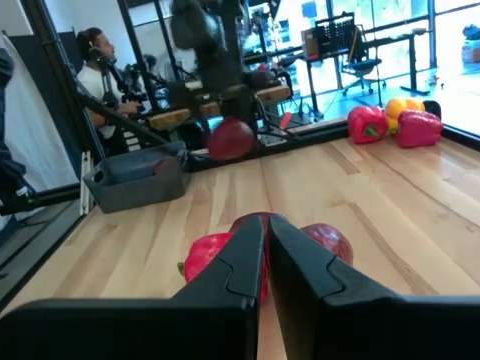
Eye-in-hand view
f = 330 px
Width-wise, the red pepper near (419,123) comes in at 7.6 cm.
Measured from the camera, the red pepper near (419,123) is 59.4 cm away.
